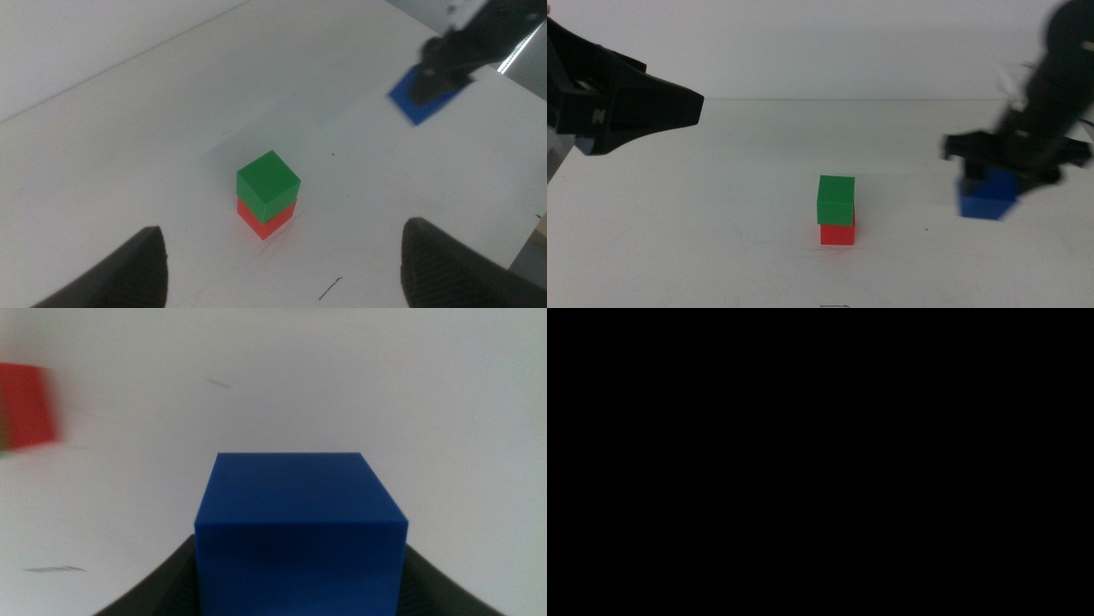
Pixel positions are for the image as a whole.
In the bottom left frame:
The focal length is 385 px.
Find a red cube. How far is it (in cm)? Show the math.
Location: (25, 405)
Edges: (29, 364), (29, 447)
Span in the image = 447 - 364 = 83 px
True span ≈ 5.3 cm
Depth = focal length · true span / span in the image = 385 · 5.3 / 83 = 24.6 cm
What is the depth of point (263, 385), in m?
0.26
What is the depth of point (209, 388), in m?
0.26
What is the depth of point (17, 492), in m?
0.27
